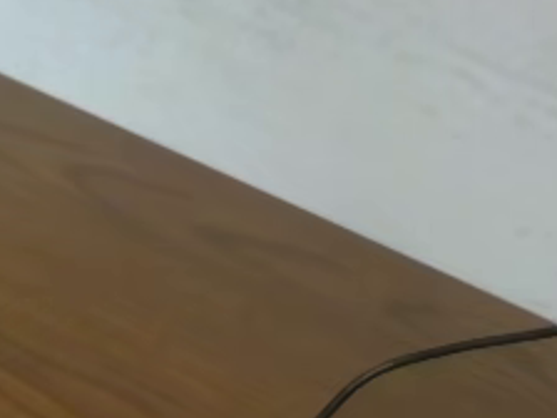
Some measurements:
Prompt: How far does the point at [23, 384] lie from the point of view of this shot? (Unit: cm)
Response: About 35.2cm.

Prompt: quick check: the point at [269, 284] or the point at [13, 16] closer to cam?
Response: The point at [269, 284].

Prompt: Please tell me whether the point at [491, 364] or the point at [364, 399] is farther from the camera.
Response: The point at [491, 364].

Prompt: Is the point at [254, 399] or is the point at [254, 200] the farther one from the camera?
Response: The point at [254, 200].

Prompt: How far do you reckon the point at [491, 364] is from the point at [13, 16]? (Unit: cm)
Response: About 44.2cm.

